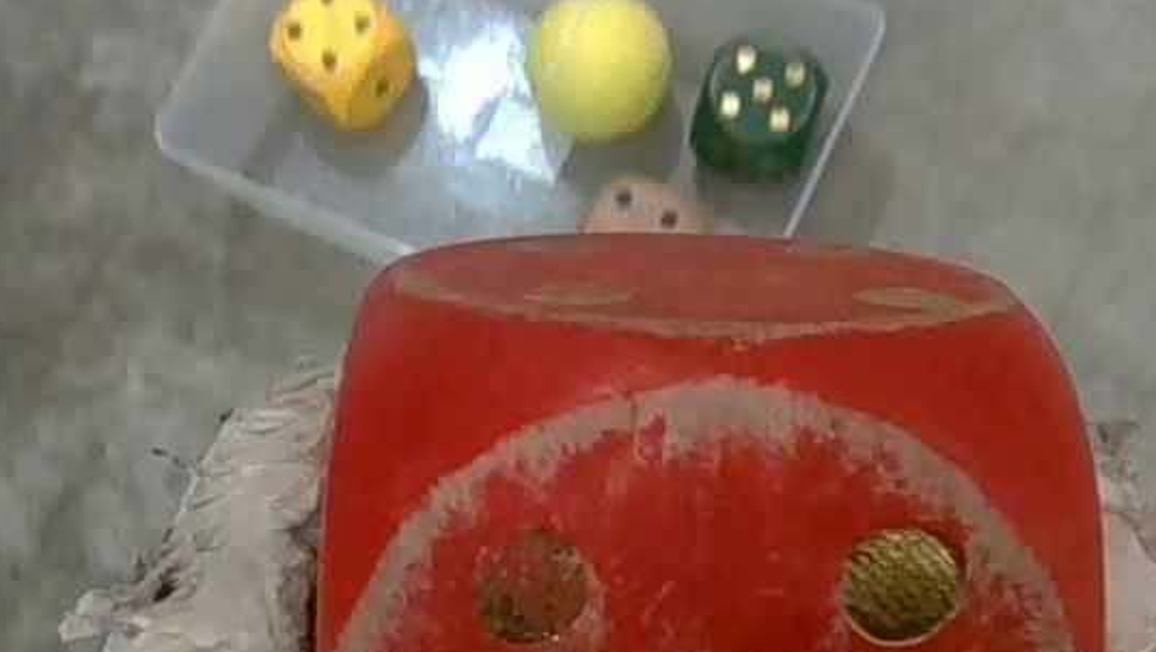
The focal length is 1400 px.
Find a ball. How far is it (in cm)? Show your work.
Position in the image: (602, 33)
Opposite edges: (529, 64), (669, 64)
Size in pixels = 669 - 529 = 140 px
Actual size ≈ 6.1 cm
Distance = focal length × actual size / size in pixels = 1400 × 6.1 / 140 = 61.0 cm
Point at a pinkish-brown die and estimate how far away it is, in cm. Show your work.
Position in the image: (641, 195)
Opposite edges: (592, 205), (699, 205)
Size in pixels = 699 - 592 = 107 px
Actual size ≈ 4.6 cm
Distance = focal length × actual size / size in pixels = 1400 × 4.6 / 107 = 60.2 cm
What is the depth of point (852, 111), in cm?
63.6
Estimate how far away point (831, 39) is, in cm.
58.3
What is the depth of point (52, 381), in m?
0.649
